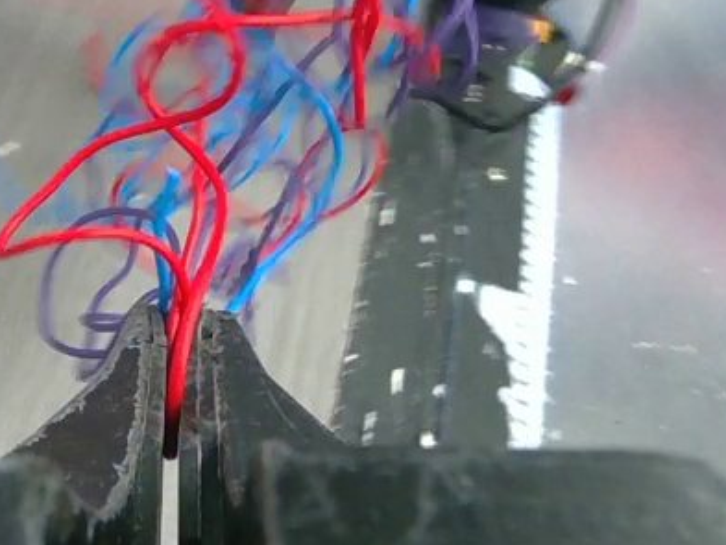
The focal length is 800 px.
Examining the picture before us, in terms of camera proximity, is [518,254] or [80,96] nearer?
[80,96]

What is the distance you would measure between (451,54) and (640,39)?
22.8cm

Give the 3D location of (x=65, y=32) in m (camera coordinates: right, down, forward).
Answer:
(-0.145, -0.118, 0.365)

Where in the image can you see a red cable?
(194, 242)

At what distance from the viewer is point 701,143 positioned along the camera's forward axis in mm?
674

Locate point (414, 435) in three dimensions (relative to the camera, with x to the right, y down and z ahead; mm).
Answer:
(23, 81, 417)

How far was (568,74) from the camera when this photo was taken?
59.2cm

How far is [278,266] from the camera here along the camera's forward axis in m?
0.401

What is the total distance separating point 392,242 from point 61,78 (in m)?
0.198

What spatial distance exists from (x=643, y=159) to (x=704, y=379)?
0.519 feet

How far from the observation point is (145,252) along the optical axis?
35.7cm

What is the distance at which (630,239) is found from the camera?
577 mm

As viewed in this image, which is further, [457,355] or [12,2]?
[457,355]

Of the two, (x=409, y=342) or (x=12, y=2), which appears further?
(x=409, y=342)

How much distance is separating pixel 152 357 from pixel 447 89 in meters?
0.427

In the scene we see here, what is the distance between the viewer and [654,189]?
2.017 feet

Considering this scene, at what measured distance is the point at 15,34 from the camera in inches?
13.75

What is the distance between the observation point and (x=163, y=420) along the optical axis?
9.0cm
